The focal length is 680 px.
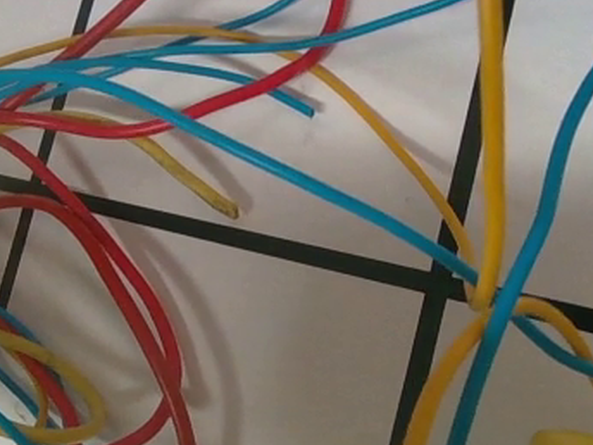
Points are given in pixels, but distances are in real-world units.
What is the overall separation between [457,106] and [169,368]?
77mm

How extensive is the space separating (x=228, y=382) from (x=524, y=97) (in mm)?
78

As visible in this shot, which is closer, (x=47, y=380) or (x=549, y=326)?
(x=549, y=326)

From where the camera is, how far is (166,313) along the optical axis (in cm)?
14.4

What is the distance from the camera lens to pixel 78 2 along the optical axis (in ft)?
0.554

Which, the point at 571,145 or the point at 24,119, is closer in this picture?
the point at 571,145

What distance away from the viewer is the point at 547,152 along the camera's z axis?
123 mm

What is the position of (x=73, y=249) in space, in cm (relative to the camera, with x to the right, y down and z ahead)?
(-5.2, 0.6, 15.6)

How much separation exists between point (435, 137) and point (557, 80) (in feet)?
0.076

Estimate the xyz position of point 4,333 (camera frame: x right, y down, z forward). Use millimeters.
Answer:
(-68, 26, 153)

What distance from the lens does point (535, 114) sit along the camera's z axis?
0.409 ft

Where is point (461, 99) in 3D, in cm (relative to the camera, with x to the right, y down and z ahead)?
(3.1, -2.3, 13.0)

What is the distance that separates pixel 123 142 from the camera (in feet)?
0.511

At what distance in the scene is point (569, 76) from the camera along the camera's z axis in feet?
0.406

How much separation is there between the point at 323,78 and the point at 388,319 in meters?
0.051

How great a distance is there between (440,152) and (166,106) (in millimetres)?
60

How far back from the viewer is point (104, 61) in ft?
0.506

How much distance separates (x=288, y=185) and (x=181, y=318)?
3.6 centimetres

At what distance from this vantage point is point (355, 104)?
13.7cm

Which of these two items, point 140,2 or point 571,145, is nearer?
point 571,145

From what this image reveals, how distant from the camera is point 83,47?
0.155 meters
